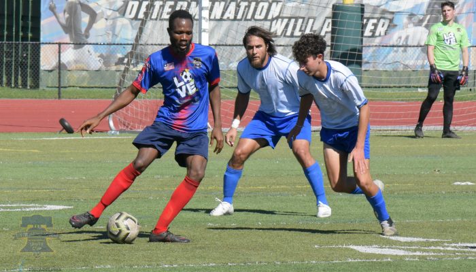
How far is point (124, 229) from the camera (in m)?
15.570
